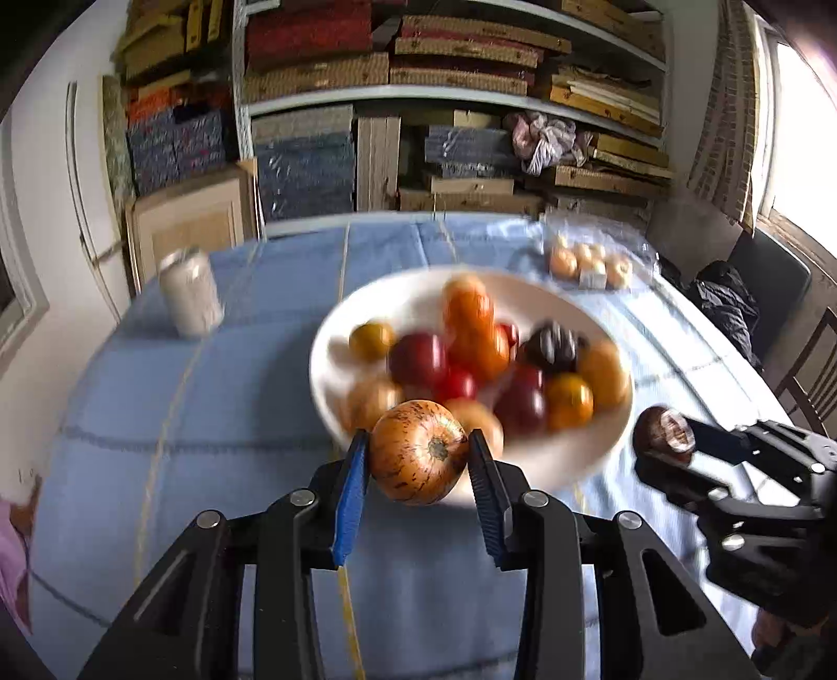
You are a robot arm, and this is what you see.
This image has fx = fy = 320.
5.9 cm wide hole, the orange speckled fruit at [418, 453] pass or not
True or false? True
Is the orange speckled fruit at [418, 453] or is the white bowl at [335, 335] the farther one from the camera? The white bowl
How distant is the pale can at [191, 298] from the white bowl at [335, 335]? 17.5 cm
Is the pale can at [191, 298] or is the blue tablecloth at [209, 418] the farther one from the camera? The pale can
